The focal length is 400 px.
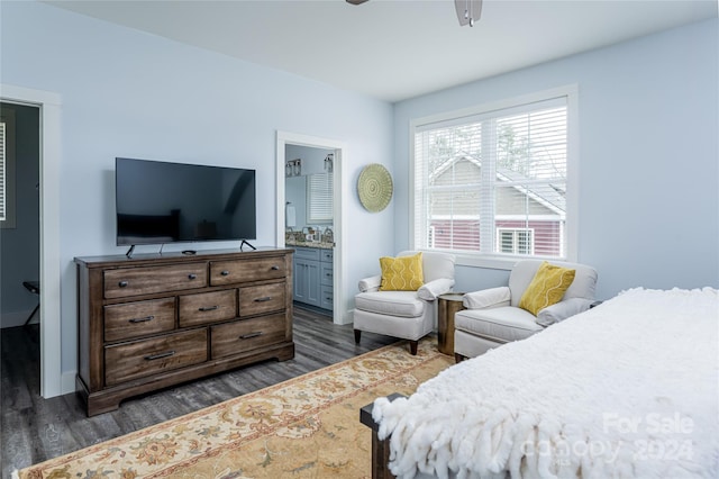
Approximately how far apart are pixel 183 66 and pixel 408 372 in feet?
10.3

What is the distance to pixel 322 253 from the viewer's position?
5.22 meters

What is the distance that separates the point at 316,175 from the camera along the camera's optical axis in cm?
583

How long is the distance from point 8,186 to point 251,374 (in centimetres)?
389

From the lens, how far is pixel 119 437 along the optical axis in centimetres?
230

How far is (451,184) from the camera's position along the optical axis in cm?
461

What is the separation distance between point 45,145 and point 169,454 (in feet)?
7.15

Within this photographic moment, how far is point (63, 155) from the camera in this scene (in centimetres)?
282

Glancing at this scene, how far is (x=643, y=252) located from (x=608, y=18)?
179 cm

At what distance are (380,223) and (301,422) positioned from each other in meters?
2.99

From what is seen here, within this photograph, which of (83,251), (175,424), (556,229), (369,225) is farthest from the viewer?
(369,225)

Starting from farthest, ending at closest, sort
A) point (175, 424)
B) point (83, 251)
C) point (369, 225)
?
point (369, 225) → point (83, 251) → point (175, 424)

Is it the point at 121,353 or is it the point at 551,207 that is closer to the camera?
the point at 121,353

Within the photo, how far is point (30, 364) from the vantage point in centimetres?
340

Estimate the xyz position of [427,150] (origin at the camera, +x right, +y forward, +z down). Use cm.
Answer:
(81, 484, -107)

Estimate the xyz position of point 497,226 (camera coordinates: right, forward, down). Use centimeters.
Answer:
(143, 421, -13)

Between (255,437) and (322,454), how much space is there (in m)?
0.43

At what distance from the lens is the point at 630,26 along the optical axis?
10.00 feet

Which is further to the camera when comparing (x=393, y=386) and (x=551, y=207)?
(x=551, y=207)

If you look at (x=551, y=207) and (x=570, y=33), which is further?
(x=551, y=207)

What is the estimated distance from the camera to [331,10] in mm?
2818

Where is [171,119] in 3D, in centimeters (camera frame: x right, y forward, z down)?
(-155, 332, -98)

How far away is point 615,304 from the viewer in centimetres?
214
